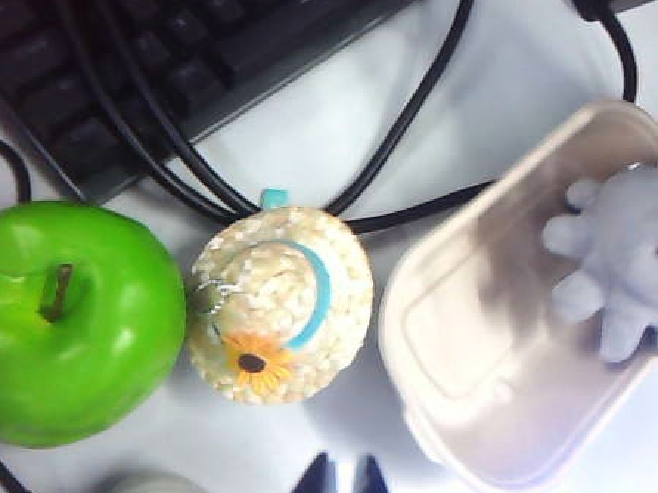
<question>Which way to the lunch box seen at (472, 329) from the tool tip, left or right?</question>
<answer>right</answer>
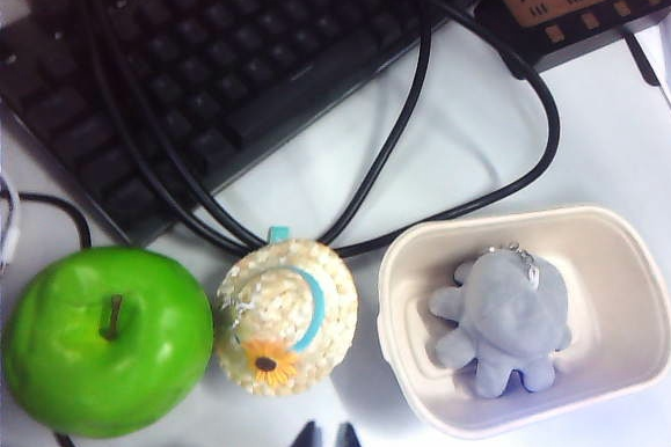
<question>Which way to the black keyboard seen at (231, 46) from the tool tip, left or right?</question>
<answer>left</answer>
